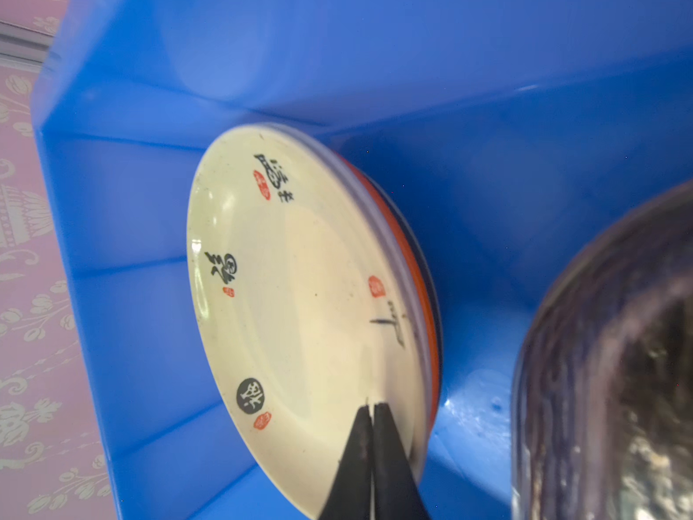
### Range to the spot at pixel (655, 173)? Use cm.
The camera is 7.2 centimeters from the spot at pixel (655, 173).

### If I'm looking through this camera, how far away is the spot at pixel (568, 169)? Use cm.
8.5 centimeters or so.

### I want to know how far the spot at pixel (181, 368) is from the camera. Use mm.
Somewhere near 194 millimeters.

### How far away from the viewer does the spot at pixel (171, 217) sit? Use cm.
Approximately 18.2 centimeters.

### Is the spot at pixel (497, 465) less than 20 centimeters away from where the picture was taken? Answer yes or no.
yes

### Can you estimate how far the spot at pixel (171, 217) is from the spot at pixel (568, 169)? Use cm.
~19.4 centimeters

